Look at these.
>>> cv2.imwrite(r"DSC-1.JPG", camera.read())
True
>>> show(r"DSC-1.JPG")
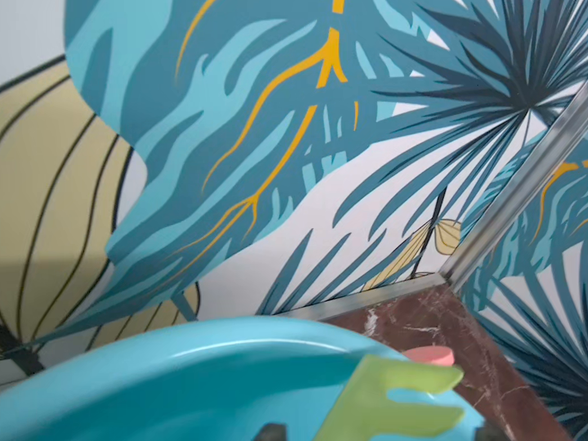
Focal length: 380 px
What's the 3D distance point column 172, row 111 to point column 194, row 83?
1.9 cm
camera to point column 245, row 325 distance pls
14.0 cm
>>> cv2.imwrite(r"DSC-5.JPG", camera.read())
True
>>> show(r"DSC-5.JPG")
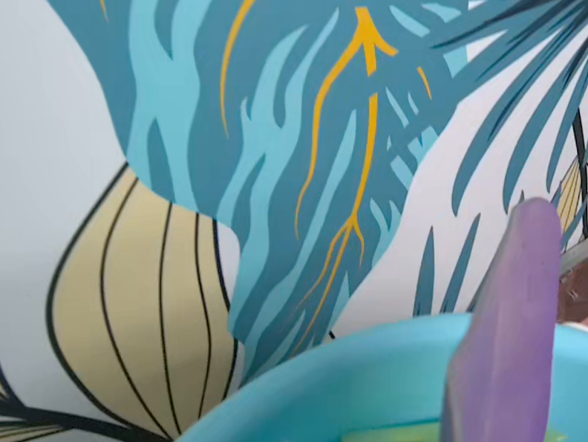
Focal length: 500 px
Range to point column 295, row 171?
29.7 cm
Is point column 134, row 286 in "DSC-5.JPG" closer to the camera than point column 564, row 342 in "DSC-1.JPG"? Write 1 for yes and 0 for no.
1
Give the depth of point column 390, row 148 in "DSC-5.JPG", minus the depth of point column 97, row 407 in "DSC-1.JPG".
20.8 cm
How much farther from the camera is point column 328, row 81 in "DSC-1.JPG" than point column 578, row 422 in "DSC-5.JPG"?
9.6 cm
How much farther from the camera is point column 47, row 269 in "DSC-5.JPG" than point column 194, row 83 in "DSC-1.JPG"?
3.9 cm
